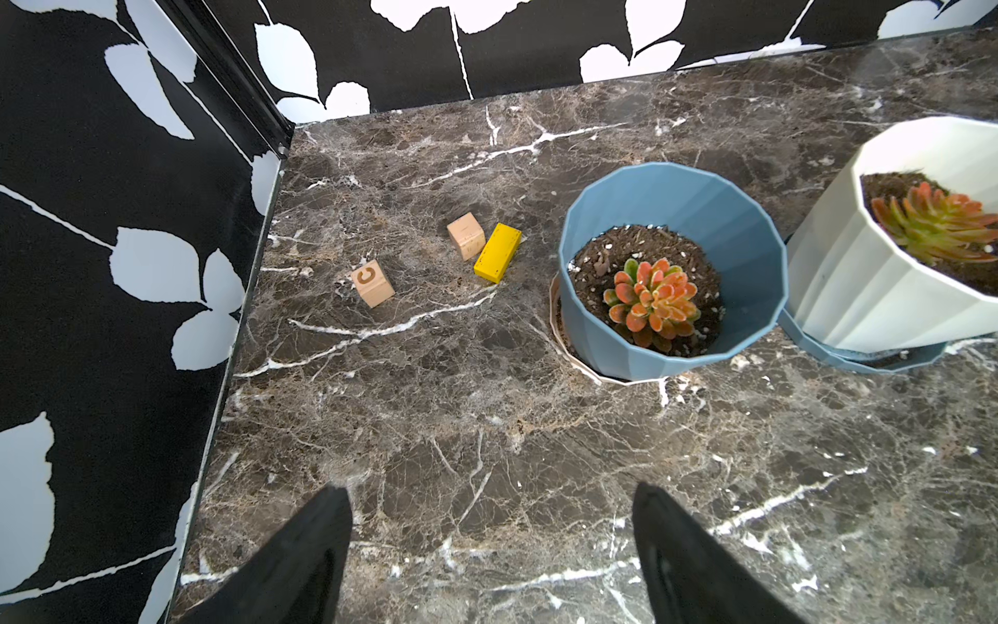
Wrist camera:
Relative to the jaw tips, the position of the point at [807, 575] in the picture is lower.
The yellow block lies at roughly 37.0 centimeters from the camera.
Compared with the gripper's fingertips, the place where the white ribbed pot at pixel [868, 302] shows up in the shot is higher.
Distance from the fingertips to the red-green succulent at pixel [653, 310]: 19.0 centimeters.
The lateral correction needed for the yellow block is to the right.
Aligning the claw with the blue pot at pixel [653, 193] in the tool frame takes 12.5 centimeters to the right and 3.7 centimeters up.
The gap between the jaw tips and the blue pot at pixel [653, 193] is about 25.0 centimeters.
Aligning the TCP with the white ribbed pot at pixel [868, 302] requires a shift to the right.
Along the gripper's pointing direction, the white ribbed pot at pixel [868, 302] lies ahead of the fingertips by 15.0 centimeters.
